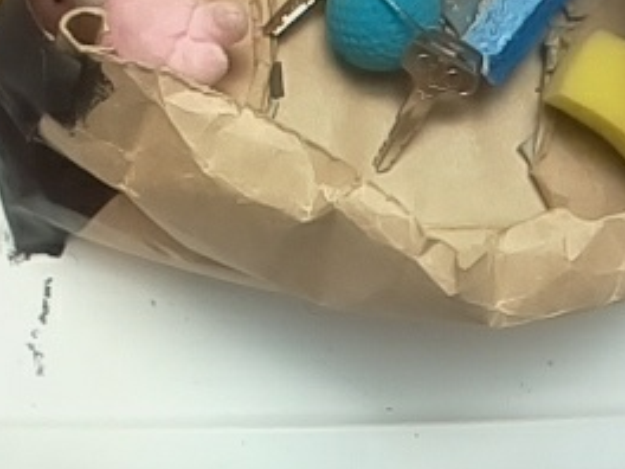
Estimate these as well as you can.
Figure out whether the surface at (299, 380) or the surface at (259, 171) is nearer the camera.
The surface at (259, 171).

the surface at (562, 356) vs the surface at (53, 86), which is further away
The surface at (562, 356).

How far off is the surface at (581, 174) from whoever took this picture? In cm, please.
Approximately 28.2 cm.

